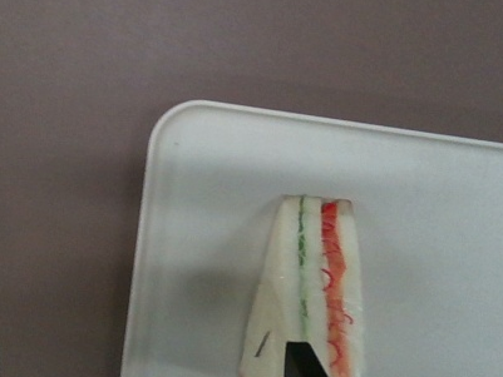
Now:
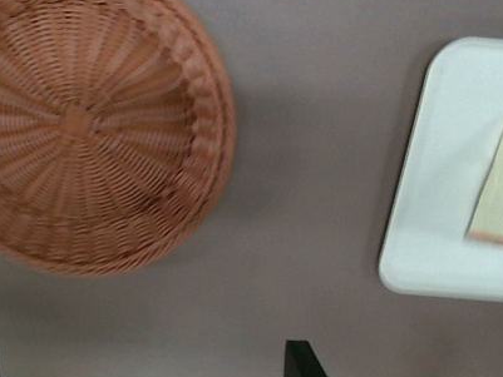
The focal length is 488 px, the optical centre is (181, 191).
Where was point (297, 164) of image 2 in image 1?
out of view
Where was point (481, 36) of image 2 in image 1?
[224, 100]
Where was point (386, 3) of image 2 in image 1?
[91, 48]
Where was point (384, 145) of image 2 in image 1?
[111, 242]
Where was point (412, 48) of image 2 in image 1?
[133, 110]
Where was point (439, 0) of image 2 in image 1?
[162, 48]
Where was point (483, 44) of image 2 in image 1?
[226, 110]
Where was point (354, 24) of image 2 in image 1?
[51, 74]
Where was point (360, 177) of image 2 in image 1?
[84, 283]
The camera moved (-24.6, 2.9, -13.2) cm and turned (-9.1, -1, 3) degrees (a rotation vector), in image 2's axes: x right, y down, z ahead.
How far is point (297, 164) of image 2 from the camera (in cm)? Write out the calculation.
Same point in image 1: out of view, so can't triangulate
Estimated depth ~ 49.4 cm
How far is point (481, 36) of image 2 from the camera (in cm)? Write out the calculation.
Same point in image 1: (224, 100)
Lens distortion: small
Corrected for the turn = (224, 100) rotated by (9.1, 1, -3) degrees = (228, 14)
Disparity in x = 228 - 481 = -253 px
Pixels from centre = 228 - 181 = 47 px
Depth = (focal length * move right - pixels from centre * move ahead) / disparity = (488 * (-24.6) - 47 * (-13.2)) / (-253) = (-12004.8 - (-620.4)) / (-253) = -11384.4 / (-253) = 45.0 cm
